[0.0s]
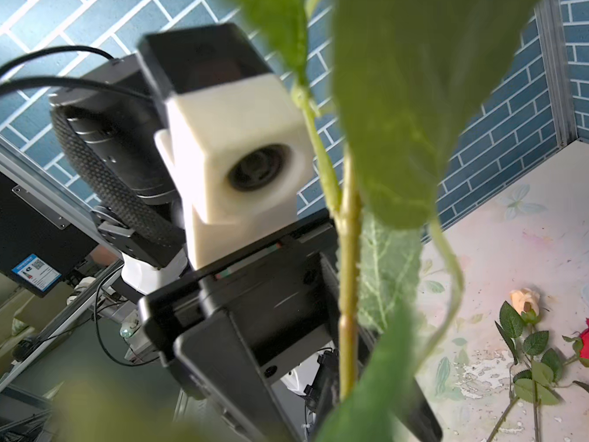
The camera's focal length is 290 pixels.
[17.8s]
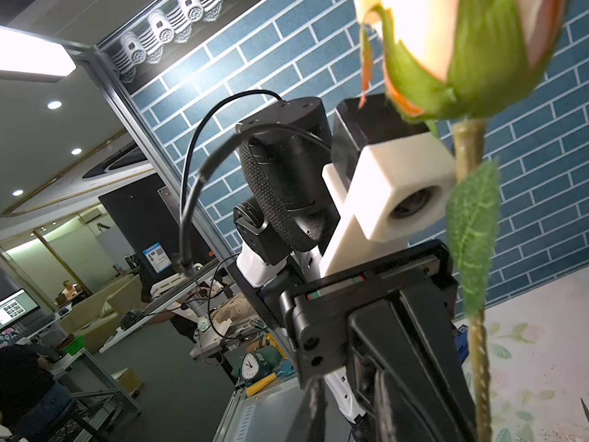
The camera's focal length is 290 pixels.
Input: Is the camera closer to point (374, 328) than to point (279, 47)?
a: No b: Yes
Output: b
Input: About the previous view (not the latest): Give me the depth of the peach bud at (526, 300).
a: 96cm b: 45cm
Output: b
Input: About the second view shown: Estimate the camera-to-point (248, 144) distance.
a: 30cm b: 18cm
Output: b
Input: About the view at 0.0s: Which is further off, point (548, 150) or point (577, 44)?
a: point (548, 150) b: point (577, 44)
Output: a
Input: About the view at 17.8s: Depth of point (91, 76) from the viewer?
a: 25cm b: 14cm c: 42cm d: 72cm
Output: d
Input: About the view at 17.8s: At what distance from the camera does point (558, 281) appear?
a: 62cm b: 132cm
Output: a
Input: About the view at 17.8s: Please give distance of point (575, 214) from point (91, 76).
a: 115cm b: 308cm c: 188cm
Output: a
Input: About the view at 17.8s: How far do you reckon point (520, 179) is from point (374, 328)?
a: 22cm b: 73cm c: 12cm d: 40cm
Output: b
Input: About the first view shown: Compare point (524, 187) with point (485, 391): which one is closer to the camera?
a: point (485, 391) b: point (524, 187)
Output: a
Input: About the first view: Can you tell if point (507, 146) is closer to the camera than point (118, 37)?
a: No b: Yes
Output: a
